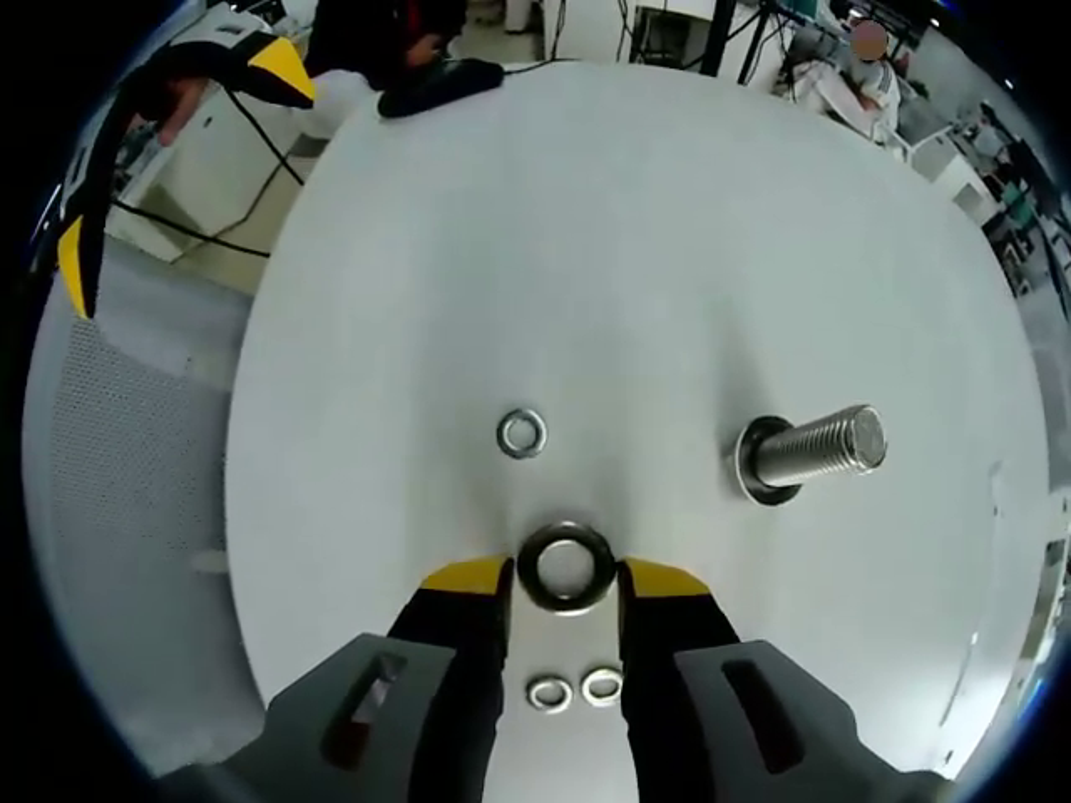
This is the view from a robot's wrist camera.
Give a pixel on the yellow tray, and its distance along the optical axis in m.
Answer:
Yellow tray not visible
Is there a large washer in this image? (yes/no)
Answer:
Yes
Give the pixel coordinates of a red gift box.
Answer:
Not in view
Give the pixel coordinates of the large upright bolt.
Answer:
(810, 454)
